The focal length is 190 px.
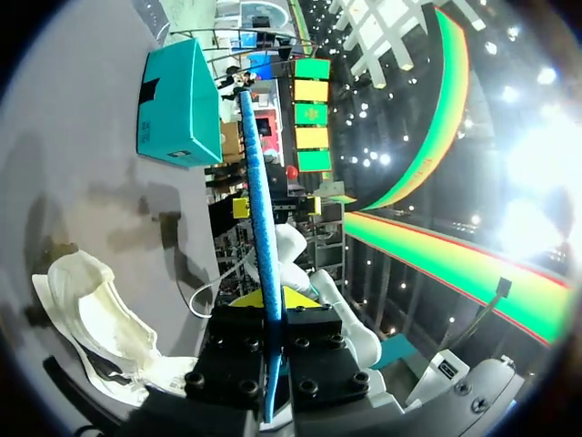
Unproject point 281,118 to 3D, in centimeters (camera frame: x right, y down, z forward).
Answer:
(-11.5, -352.7, 623.2)

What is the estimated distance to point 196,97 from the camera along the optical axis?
0.607 meters

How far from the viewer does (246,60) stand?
4.273 meters

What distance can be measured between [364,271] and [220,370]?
7126 millimetres

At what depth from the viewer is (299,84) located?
19.495 ft

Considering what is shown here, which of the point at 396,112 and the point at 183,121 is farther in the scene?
the point at 396,112

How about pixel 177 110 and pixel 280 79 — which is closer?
pixel 177 110

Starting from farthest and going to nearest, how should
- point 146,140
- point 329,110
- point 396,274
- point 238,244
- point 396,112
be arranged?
point 329,110, point 396,274, point 396,112, point 238,244, point 146,140

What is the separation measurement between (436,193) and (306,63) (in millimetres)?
6302

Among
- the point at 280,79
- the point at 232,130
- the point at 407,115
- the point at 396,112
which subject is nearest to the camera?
the point at 232,130

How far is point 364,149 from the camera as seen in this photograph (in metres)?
5.737

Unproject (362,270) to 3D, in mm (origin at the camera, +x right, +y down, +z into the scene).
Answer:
(2803, 1910, 6372)

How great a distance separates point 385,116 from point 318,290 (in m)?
5.740

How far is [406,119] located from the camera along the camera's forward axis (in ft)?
12.472

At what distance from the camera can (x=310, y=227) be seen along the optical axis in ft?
8.373

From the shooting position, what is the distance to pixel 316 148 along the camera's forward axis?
6.776 meters

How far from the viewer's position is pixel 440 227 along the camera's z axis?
358.5 cm

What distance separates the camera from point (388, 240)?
453.6 cm

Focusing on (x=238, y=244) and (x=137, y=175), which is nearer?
(x=137, y=175)

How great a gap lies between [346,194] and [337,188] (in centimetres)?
42.8

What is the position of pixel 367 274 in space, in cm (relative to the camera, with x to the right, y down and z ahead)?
(291.0, 198.0, 609.5)

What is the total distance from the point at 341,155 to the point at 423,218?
12.851 feet

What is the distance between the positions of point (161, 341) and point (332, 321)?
44.1cm
